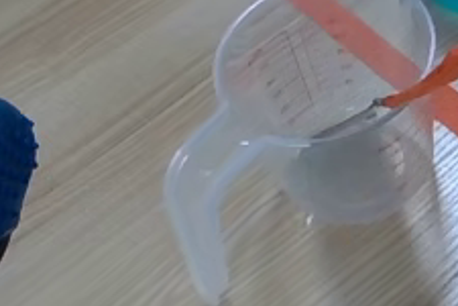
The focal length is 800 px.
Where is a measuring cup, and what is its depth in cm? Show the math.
Position in the image: (288, 80)
Edges: (244, 12), (352, 223)
Apparent size = √((352 − 244)² + (223 − 12)²) = 237 px
Physical size ≈ 11.0 cm
Depth = focal length × physical size ÷ apparent size = 800 × 11.0 ÷ 237 = 37.1 cm
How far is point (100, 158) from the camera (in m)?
0.439
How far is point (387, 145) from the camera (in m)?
0.325
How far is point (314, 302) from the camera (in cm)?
35.8
